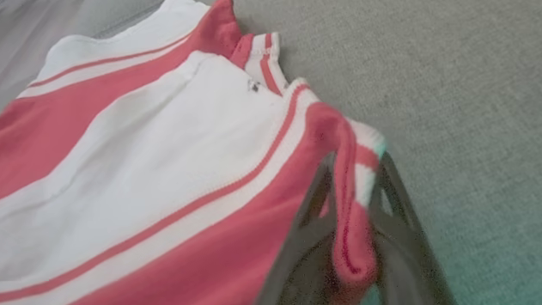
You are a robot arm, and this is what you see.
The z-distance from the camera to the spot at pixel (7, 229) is 7.7in.
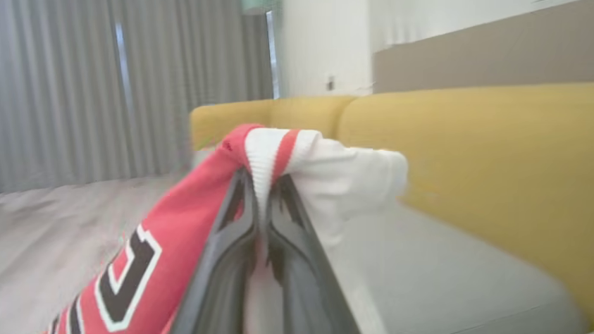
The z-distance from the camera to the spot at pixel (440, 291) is 24.5in.
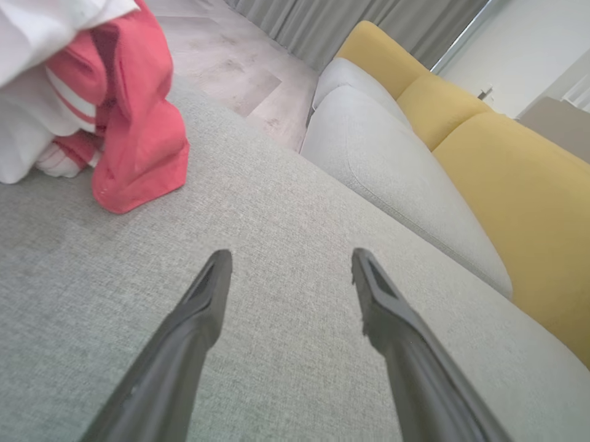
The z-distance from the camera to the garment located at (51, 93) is 5.4in.
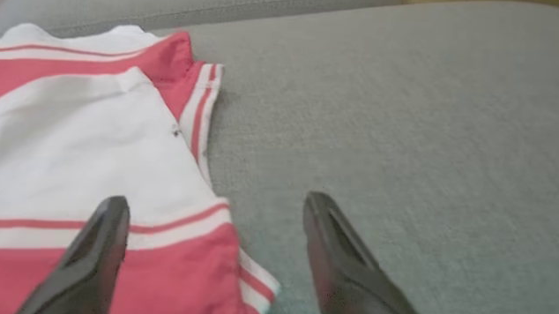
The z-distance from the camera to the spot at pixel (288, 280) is 6.2in.
